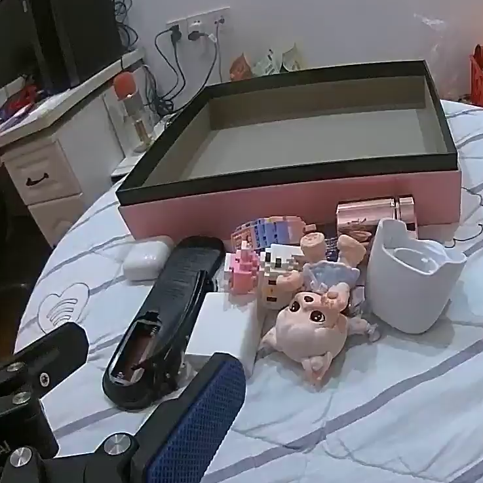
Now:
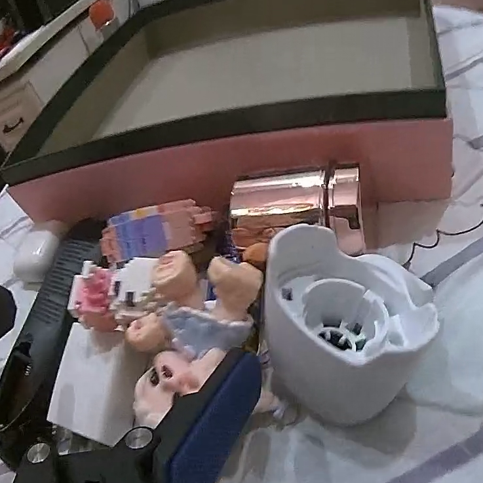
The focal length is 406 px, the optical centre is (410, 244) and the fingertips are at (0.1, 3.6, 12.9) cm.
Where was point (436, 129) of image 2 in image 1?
[454, 177]
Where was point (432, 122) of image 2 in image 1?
[452, 173]
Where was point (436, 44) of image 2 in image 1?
[446, 125]
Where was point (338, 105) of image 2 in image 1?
[392, 162]
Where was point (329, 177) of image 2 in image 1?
[396, 202]
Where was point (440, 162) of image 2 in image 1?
[455, 199]
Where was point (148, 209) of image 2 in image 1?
[276, 217]
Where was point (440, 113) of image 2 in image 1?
[455, 167]
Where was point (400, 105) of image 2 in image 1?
[432, 163]
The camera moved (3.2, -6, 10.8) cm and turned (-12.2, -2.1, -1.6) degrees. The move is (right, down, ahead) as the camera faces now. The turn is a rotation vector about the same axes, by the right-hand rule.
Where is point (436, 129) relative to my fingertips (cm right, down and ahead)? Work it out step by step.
Match in image 1: (454, 177)
Lens distortion: small
With the camera's turn undone = (454, 177) rotated by (12.2, 2.1, 1.6) degrees = (476, 85)
Shift in y = 85 − 129 = -44 px
Pixels from centre = 85 − 244 = -159 px
Depth = (focal length × move down − pixels from centre × move ahead) / shift = (406 × (-6) − (-159) × 10.8) / (-44) = (-2436 − (-1717.2)) / (-44) = -718.8 / (-44) = 16.3 cm
Right of the camera ≈ 1.1 cm
Down from the camera ≈ -4.8 cm
Offset = (right, down, depth) − fingertips = (1.1, -4.8, 16.3) − (0.1, 3.6, 12.9) = (1.0, -8.4, 3.4) cm
Between the fingers? no
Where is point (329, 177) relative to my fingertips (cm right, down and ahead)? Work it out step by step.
Match in image 1: (396, 202)
Lens distortion: small
With the camera's turn undone = (396, 202) rotated by (12.2, 2.1, 1.6) degrees = (413, 111)
Shift in x = 413 − 329 = 84 px
Pixels from centre = 413 − 410 = 3 px
Depth = (focal length × move right − pixels from centre × move ahead) / shift = (406 × 3.2 − 3 × 10.8) / 84 = (1299.2 − 32.4) / 84 = 1266.8 / 84 = 15.1 cm
Right of the camera = (x − centre x) × depth / focal length = (329 − 410) × 15.1 / 406 = -3.0 cm
Down from the camera = (y − centre y) × depth / focal length = (177 − 244) × 15.1 / 406 = -2.5 cm
Offset = (right, down, depth) − fingertips = (-3.0, -2.5, 15.1) − (0.1, 3.6, 12.9) = (-3.1, -6.1, 2.2) cm
Between the fingers? no
